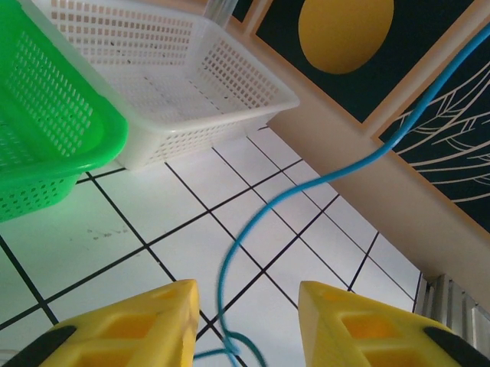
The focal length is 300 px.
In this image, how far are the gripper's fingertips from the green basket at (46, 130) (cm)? 32.2 centimeters
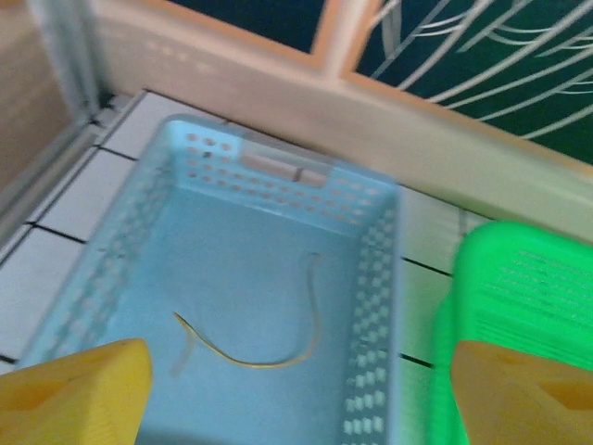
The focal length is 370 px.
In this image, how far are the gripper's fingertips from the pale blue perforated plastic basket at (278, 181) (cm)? 25.1 centimeters
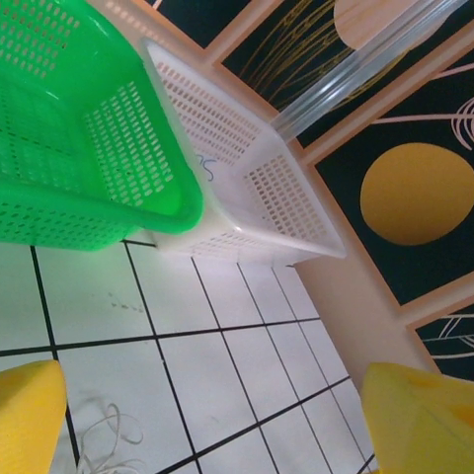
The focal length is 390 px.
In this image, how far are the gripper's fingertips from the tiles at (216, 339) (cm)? 32.2 centimeters
